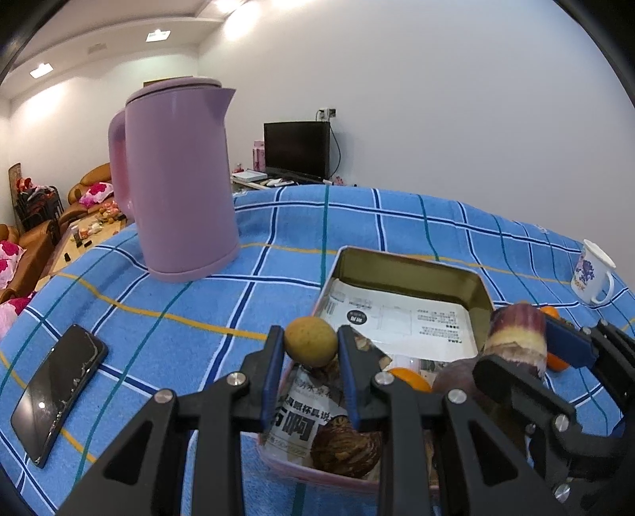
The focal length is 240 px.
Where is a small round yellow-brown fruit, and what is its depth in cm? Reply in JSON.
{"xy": [309, 337], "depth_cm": 10.7}
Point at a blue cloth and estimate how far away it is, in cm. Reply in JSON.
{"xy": [177, 337], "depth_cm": 18.5}
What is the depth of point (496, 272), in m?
0.287
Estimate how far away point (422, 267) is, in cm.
22.6
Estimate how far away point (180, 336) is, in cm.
18.7
